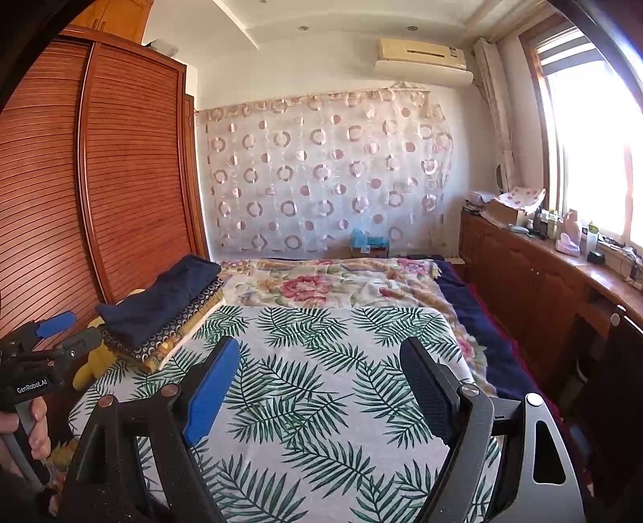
### How much extra depth does pixel (312, 184) have over pixel (134, 398)?
1.75 m

### Checking: how far is pixel (469, 267) from my camera right now?
1.89 m

### Estimate depth: pixel (326, 447).
0.26 m

### Does pixel (232, 127) appear deeper in the image than pixel (353, 414)? (Y/N)
Y

### the depth at pixel (259, 161)?
2.01 m

